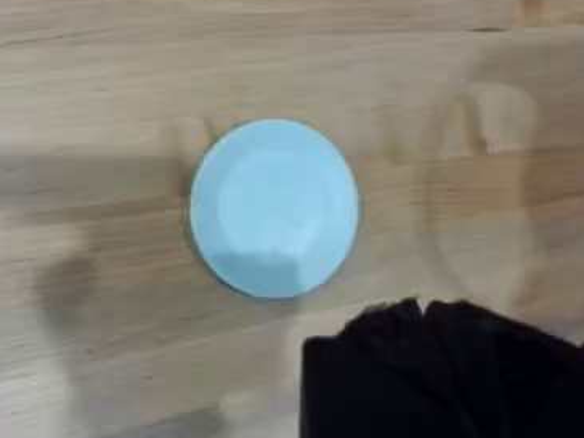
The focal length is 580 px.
Does the blue plate near [273, 194] surpass 6 centimeters in width? Answer: yep
Please report the distance between the lens and the blue plate near [273, 194]. Answer: 37.8 centimeters
